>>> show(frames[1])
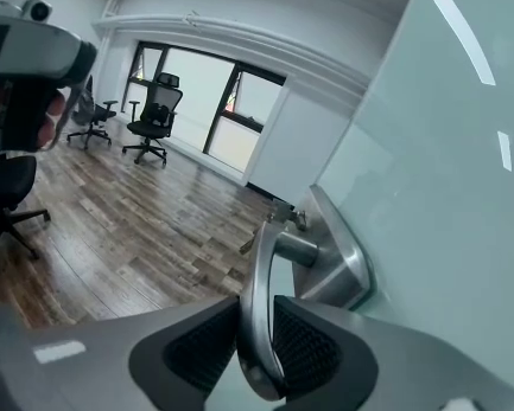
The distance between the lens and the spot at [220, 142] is 2.72 m.
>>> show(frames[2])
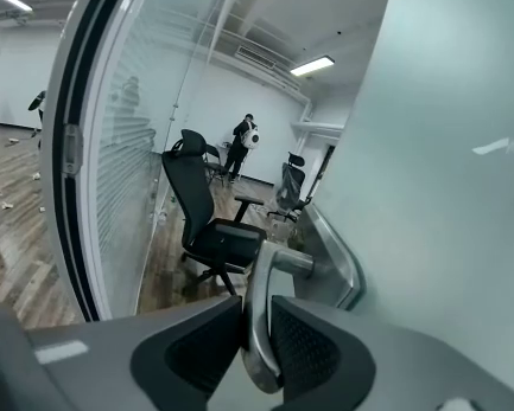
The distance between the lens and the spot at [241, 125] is 3.29 m.
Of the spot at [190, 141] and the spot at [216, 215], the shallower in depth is the spot at [190, 141].
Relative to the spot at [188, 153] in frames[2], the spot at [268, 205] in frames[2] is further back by 2.23 m.
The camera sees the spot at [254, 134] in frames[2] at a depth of 3.27 m.
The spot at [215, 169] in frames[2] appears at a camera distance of 3.20 m.
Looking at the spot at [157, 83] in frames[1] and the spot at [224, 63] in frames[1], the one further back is the spot at [224, 63] in frames[1].
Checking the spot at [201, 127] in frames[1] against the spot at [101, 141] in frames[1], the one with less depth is the spot at [101, 141] in frames[1].
